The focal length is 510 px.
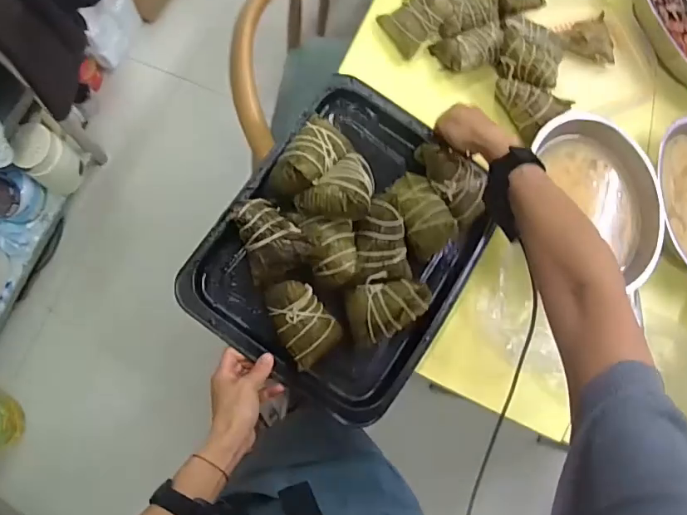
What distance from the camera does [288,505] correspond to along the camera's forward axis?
45.8 cm

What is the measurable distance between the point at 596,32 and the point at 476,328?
496 mm

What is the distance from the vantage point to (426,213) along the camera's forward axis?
1.914ft

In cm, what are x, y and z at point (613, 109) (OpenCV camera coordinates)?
(45.9, -21.9, 73.1)

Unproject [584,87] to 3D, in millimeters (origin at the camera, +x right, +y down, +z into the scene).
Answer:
(411, -255, 738)

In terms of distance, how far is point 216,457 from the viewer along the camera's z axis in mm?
448

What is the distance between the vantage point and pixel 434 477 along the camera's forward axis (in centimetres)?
213.7

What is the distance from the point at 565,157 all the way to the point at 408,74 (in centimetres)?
24.8

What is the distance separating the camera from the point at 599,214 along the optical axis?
62.2cm

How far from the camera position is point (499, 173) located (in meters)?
0.48

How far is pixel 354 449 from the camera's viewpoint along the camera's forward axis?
0.69 metres

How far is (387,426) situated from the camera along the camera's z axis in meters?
2.12

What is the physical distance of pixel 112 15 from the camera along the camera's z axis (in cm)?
128.5

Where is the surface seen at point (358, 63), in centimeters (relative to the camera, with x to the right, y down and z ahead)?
(2.9, -25.9, 66.0)
